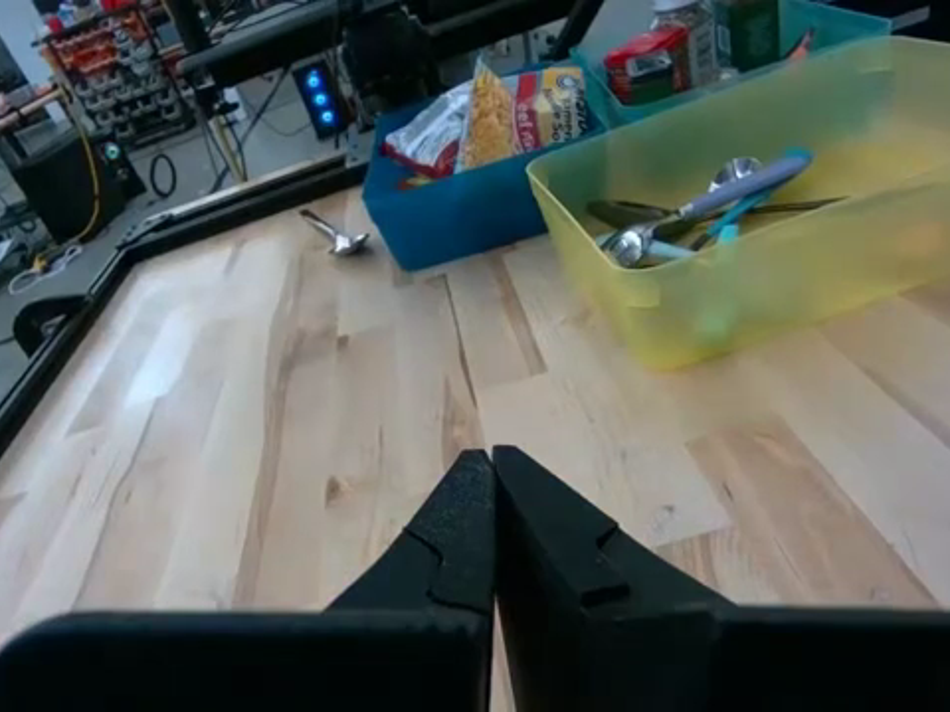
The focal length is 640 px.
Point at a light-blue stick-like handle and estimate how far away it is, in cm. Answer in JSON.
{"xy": [792, 165], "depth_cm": 40.3}
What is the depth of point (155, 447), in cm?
42.2
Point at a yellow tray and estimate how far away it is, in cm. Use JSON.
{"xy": [921, 117], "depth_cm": 42.2}
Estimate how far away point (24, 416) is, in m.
0.517
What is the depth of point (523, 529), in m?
0.077
